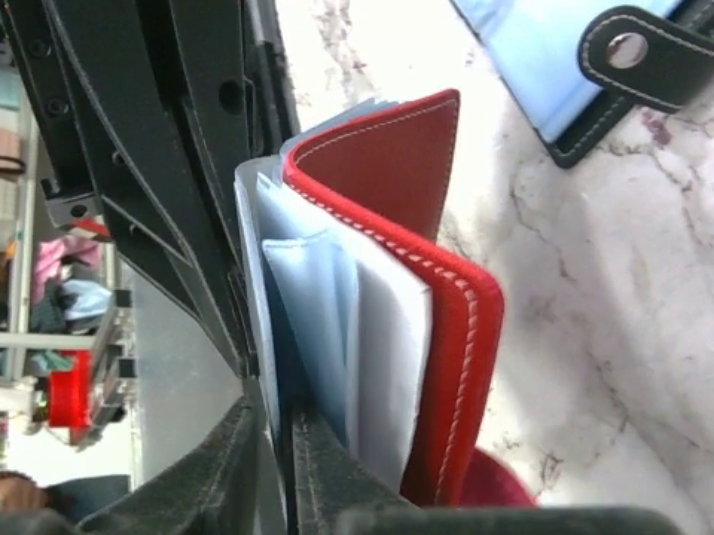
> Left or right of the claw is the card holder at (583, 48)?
right
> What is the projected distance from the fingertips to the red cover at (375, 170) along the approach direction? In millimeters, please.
57
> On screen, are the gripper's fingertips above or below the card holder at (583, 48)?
below
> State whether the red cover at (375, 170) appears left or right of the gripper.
right
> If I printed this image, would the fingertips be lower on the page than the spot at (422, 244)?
yes
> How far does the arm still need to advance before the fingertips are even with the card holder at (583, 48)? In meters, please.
0.090
